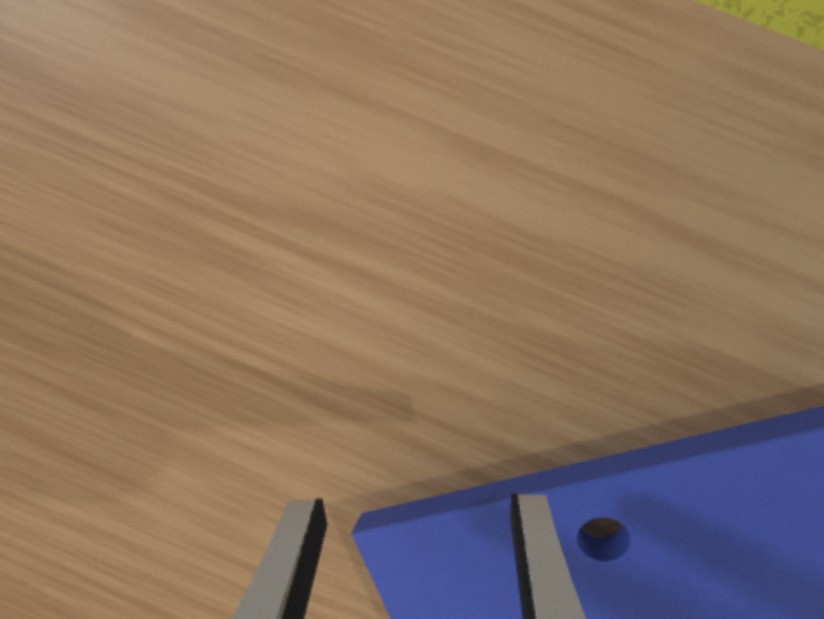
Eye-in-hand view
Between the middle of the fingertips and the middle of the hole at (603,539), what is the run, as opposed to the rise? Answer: 0.048 m.
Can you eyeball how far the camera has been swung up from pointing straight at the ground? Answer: 19°.
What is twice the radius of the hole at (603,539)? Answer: 0.013 m.
